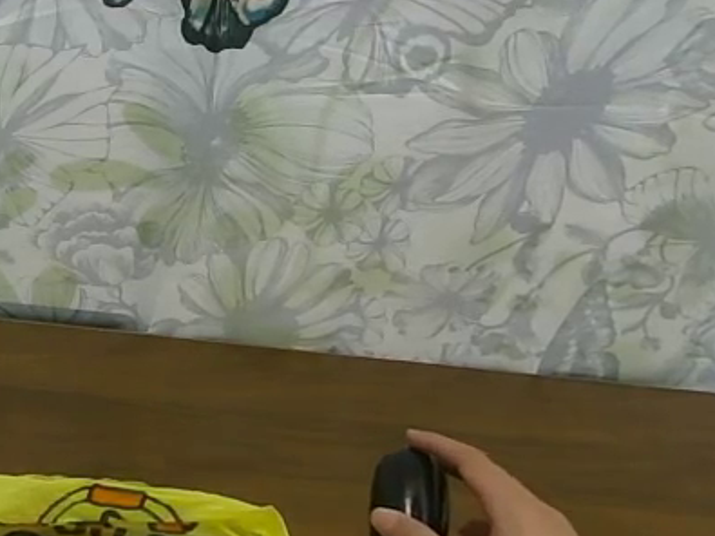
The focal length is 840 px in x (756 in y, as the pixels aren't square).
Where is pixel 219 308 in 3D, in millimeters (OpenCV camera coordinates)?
(-120, 42, 759)

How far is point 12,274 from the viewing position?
0.70m

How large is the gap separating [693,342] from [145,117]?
0.58m

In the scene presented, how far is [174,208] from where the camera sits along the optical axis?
0.67m

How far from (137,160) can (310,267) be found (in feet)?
0.60

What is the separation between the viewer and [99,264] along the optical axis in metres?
0.72

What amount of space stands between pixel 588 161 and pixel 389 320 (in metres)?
0.22

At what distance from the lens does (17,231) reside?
2.212 feet

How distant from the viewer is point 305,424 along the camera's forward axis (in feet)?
2.32

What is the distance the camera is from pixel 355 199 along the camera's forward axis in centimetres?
70.3

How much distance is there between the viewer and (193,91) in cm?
59.8

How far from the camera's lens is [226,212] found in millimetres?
698

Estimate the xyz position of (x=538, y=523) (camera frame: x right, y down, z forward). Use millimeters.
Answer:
(86, 143, 516)

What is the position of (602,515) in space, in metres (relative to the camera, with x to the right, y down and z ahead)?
(0.163, 0.188, 0.720)

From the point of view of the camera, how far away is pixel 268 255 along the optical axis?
730 millimetres

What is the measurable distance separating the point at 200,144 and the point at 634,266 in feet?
1.34
